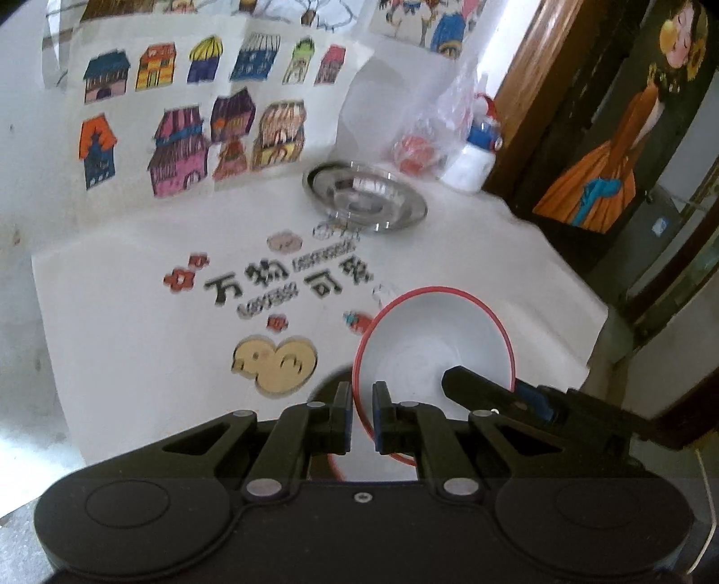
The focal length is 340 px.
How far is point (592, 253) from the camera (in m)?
1.27
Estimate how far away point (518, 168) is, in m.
0.74
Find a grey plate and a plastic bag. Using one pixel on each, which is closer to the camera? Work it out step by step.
Grey plate: pixel (360, 195), depth ≈ 46.6 cm
Plastic bag: pixel (438, 132), depth ≈ 51.5 cm
Depths: 46.6 < 51.5
Closer: grey plate
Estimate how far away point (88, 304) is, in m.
0.23
